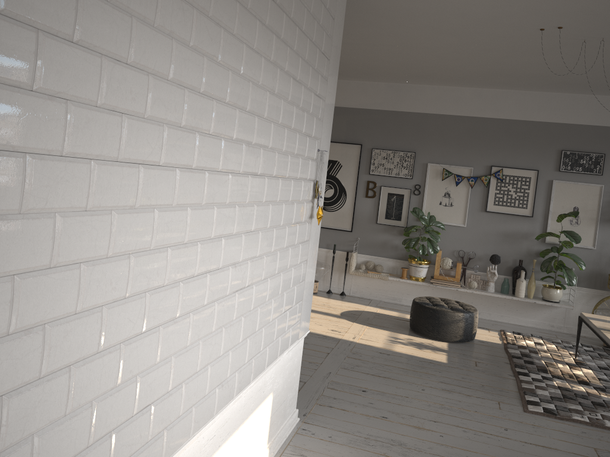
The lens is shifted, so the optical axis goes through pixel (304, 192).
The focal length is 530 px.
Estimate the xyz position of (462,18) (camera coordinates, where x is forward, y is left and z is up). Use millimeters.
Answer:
(4285, -1281, 1414)

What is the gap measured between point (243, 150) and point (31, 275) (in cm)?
107

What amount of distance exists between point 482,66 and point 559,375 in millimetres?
3220

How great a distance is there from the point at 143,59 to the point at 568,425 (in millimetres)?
3948

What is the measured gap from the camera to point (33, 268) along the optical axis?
1069 millimetres

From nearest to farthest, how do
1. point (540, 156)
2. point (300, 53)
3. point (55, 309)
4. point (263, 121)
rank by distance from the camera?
point (55, 309) < point (263, 121) < point (300, 53) < point (540, 156)

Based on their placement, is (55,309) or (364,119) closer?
(55,309)

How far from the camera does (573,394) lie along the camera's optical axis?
14.4 feet

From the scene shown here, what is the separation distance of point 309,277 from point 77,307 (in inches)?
83.1

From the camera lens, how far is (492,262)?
670cm

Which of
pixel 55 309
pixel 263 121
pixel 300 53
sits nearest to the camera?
pixel 55 309

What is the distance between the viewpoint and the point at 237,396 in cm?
228

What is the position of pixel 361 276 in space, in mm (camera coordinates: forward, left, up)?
(7361, -786, -1181)

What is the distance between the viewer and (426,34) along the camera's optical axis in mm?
4817

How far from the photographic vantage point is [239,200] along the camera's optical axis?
2050 mm

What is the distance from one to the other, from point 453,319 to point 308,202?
10.5 ft

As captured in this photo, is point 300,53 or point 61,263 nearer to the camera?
point 61,263

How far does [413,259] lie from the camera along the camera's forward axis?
278 inches

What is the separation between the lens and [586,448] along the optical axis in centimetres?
348

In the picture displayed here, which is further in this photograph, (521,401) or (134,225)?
(521,401)

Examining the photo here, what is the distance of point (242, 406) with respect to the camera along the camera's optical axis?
2422mm

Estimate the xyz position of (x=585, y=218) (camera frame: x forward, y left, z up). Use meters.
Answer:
(6.56, -3.50, -0.32)

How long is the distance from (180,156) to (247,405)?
4.75 feet
